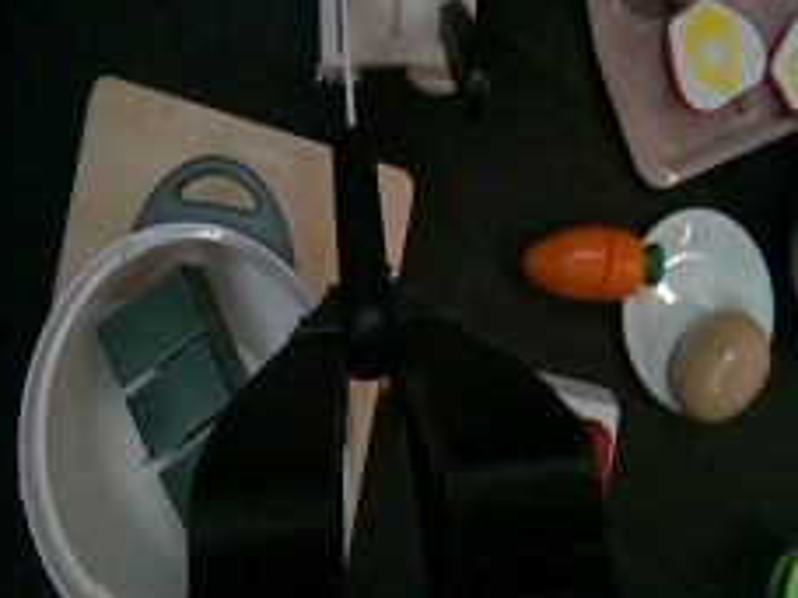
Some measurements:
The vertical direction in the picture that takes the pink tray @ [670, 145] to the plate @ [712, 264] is down.
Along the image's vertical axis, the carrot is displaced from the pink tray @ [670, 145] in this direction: down.
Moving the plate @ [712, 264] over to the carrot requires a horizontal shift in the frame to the left.
